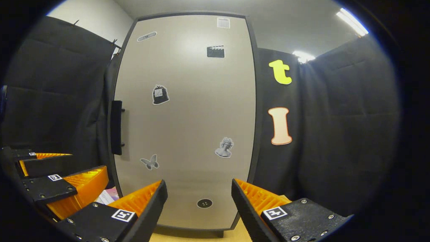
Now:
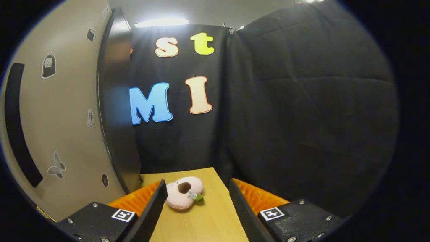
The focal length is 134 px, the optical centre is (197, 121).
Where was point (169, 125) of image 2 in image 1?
hidden
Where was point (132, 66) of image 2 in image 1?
hidden
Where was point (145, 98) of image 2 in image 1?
hidden
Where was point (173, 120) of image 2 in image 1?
hidden
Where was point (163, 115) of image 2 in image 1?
hidden
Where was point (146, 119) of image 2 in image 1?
hidden
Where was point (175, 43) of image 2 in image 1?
hidden
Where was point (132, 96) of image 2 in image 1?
hidden
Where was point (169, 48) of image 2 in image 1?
hidden
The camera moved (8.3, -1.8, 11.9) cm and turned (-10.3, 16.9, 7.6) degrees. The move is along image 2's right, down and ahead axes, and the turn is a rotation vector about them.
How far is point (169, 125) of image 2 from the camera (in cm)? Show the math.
Match in image 1: hidden, so can't triangulate
Depth ≈ 87.8 cm
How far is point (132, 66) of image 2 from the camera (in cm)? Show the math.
Match in image 1: hidden, so can't triangulate
Depth ≈ 87.2 cm
